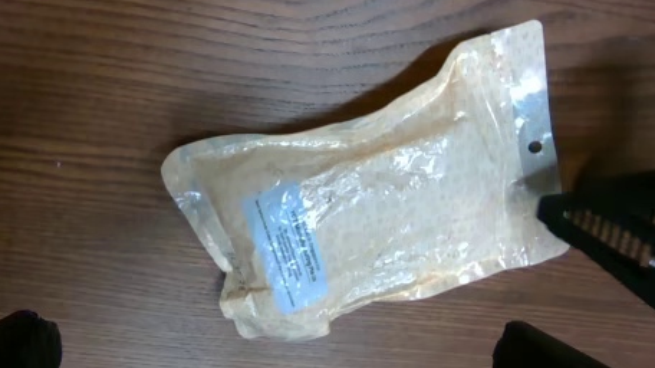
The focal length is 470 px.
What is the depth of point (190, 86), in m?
0.273
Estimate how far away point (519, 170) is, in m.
0.290
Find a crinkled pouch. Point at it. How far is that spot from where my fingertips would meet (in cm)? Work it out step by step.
Where the fingertips would meet: pixel (266, 340), depth ≈ 9.5 cm
Crinkled pouch: pixel (364, 210), depth ≈ 26.6 cm
Ahead = object depth − fingertip depth = 26.6 − 9.5 = 17.1 cm
Right of the fingertips ≈ 5.4 cm
Down from the fingertips ≈ -1.3 cm
Distance = √(ahead² + right² + down²) = √(17.1² + 5.4² + (-1.3)²) = 18.0 cm
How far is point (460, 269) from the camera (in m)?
0.302
